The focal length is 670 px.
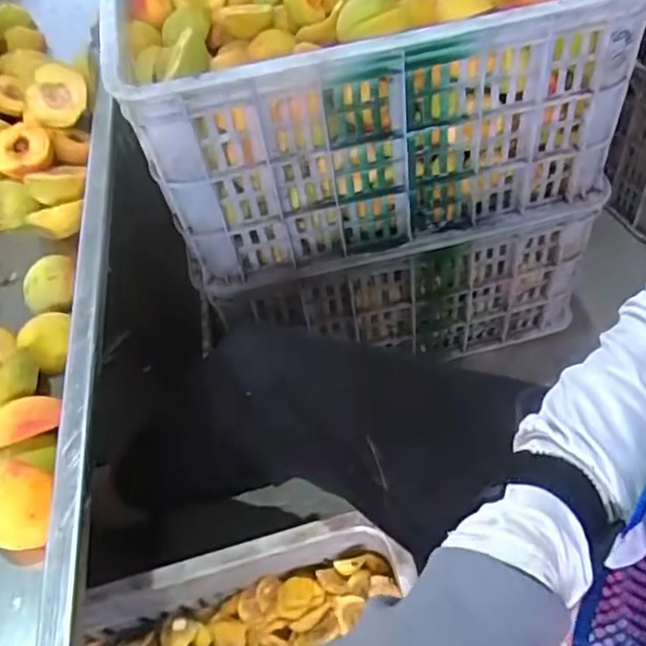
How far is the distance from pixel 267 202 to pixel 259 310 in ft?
0.548

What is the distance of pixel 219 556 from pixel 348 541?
11.3 cm

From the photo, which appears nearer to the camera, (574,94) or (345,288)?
(574,94)

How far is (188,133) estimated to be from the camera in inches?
23.07

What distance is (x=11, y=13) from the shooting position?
0.828 meters

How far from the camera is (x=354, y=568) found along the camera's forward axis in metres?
0.608

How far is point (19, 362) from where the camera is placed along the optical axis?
1.725ft

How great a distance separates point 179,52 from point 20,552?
41.9 centimetres

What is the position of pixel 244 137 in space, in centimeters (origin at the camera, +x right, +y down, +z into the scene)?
(-7.2, -17.3, 61.4)

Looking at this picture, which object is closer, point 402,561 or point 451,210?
point 402,561

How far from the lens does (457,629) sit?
0.237 meters

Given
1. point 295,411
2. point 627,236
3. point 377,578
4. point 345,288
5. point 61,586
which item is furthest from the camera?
point 627,236

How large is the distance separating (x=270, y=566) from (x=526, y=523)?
37.8 cm

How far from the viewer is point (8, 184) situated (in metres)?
0.656

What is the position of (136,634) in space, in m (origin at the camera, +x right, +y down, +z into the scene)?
(-0.172, 0.288, 0.642)

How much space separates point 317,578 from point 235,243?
1.114 feet

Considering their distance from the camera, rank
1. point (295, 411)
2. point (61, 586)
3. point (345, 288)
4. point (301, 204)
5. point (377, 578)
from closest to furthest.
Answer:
point (61, 586)
point (295, 411)
point (377, 578)
point (301, 204)
point (345, 288)

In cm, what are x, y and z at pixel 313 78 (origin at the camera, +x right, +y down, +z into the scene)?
(-0.8, -21.2, 56.9)

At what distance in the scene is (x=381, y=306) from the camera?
83.9cm

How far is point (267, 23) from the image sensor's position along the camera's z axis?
2.019 ft

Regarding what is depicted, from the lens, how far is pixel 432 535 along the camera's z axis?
53.2cm

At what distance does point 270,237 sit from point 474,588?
0.524 m

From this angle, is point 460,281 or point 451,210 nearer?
point 451,210
